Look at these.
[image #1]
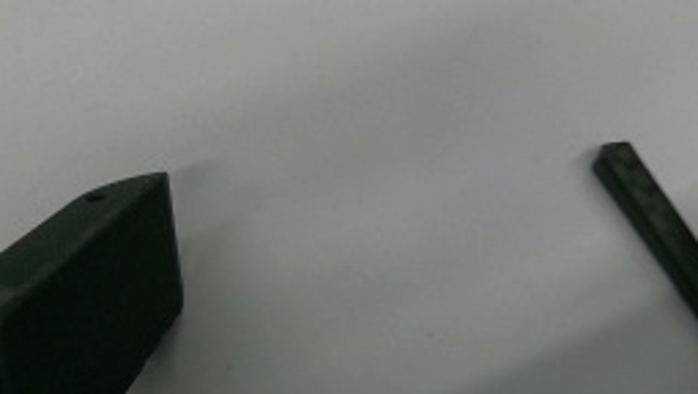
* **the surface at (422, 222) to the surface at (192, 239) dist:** 3.9 centimetres
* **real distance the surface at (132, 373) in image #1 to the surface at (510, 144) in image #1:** 6.8 centimetres
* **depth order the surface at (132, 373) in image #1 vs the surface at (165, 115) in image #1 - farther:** the surface at (165, 115) in image #1
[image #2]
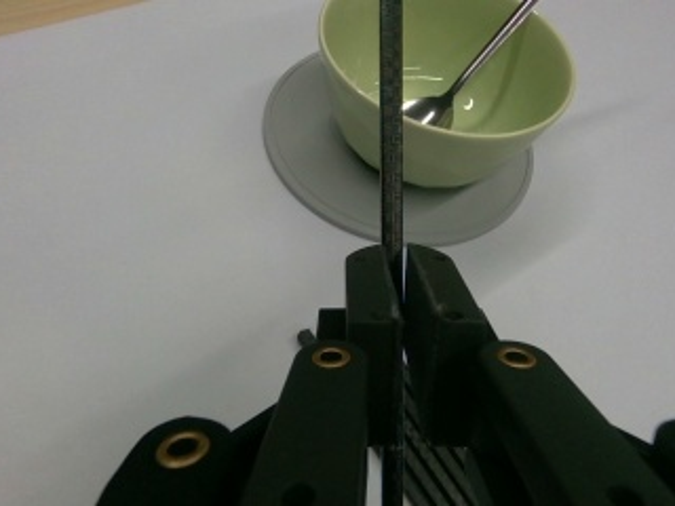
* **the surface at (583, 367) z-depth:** 20.9 centimetres
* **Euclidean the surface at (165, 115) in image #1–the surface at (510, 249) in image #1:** 6.5 centimetres
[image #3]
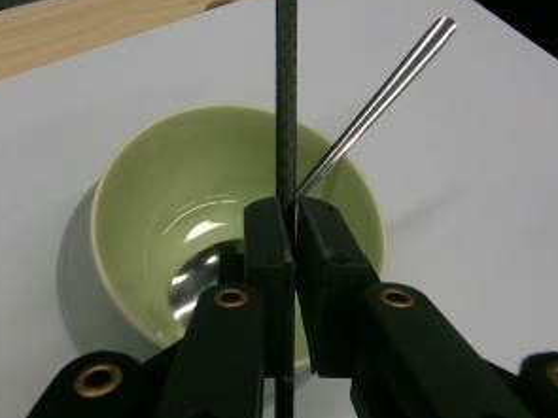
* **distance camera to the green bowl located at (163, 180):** 19.8 centimetres
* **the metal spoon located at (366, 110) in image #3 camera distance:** 19.5 centimetres
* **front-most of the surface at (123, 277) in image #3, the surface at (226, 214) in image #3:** the surface at (123, 277) in image #3
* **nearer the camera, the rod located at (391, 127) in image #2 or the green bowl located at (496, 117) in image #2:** the rod
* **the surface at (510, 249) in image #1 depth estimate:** 9.8 centimetres
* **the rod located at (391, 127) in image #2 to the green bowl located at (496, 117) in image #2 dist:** 17.3 centimetres
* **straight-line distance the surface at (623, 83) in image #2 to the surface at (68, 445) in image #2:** 39.7 centimetres
